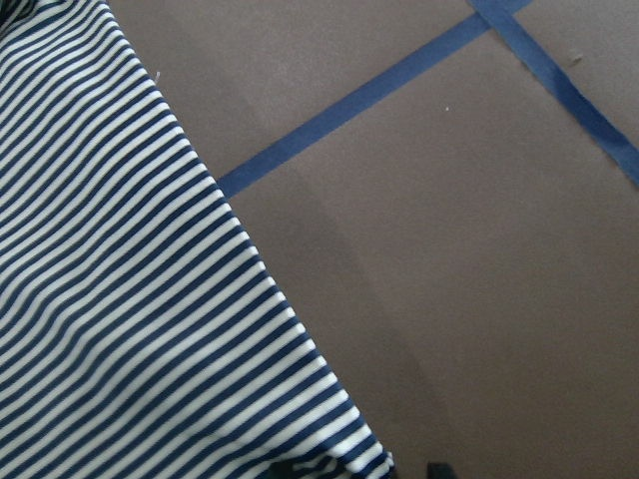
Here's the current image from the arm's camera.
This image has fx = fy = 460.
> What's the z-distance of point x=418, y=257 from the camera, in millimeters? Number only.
177
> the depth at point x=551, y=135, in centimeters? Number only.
18.2
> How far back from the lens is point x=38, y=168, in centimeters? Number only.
18.8
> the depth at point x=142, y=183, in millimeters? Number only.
174
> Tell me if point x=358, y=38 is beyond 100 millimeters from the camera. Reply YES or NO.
YES
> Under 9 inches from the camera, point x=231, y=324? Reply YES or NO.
YES
